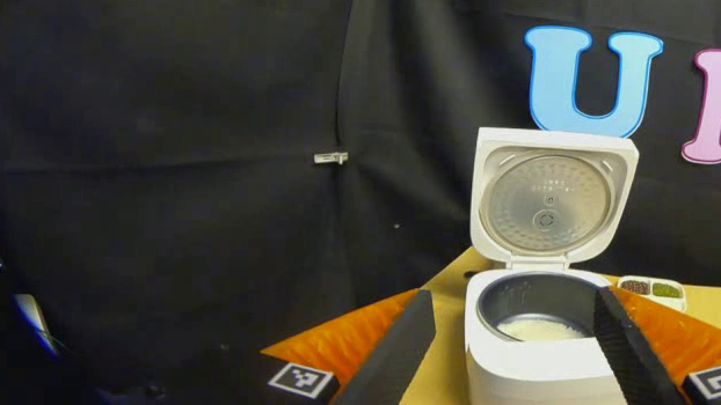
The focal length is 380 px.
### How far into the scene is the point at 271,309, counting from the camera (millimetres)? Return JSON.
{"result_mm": 1026}

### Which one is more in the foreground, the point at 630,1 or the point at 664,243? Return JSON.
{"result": "point at 630,1"}

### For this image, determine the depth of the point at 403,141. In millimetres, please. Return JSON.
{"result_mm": 996}

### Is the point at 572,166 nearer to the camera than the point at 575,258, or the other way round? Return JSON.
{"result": "point at 572,166"}

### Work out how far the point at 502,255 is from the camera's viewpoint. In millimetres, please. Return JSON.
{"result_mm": 560}

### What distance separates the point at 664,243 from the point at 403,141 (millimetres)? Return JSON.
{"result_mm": 749}

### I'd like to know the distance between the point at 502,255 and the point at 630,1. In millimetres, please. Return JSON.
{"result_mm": 696}

